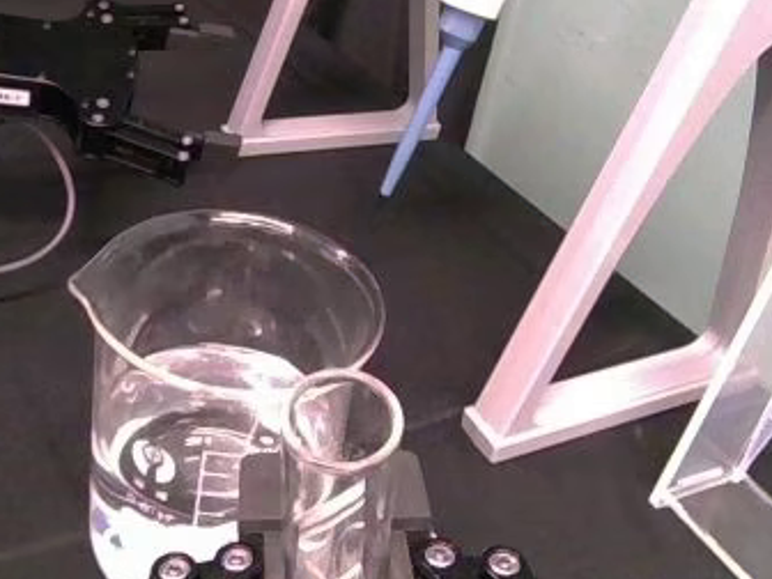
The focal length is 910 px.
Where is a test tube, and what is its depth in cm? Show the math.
Position in the image: (325, 506)
Endpoints: (288, 516), (391, 516)
Size in pixels = 391 - 288 = 103 px
Real size ≈ 1.6 cm
Distance from the camera = focal length * real size / size in pixels = 910 * 1.6 / 103 = 14.1 cm
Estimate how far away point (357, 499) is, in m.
0.139
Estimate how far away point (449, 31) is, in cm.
41.4
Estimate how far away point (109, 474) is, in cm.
28.1
